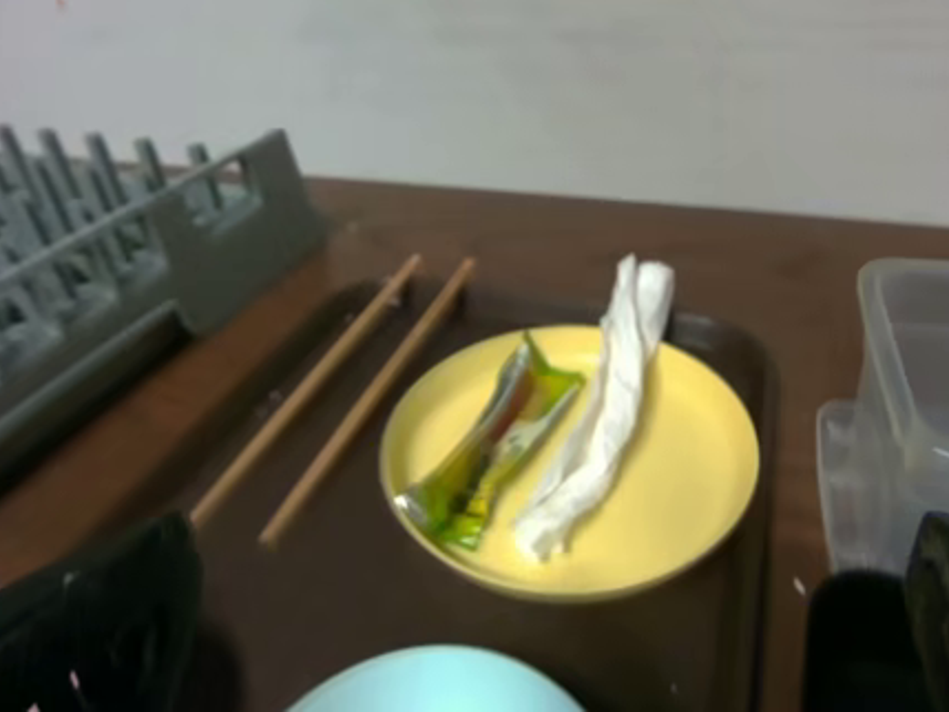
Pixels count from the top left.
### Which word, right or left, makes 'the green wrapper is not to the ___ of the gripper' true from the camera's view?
Right.

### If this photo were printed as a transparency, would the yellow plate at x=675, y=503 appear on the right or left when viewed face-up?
Right.

